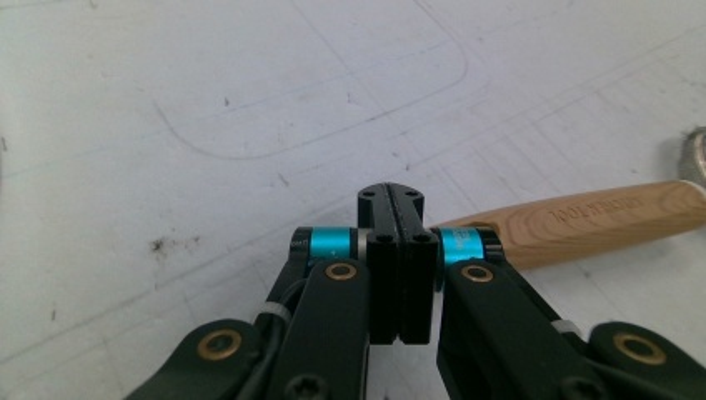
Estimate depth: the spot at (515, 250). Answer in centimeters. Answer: 10.4 centimeters.
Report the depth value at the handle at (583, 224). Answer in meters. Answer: 0.110 meters.
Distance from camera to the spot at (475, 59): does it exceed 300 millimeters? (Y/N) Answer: N.
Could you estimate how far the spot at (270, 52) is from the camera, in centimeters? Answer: 15.4 centimeters.
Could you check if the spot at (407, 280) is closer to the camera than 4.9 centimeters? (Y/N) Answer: N.
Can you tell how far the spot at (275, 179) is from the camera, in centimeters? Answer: 12.2 centimeters.
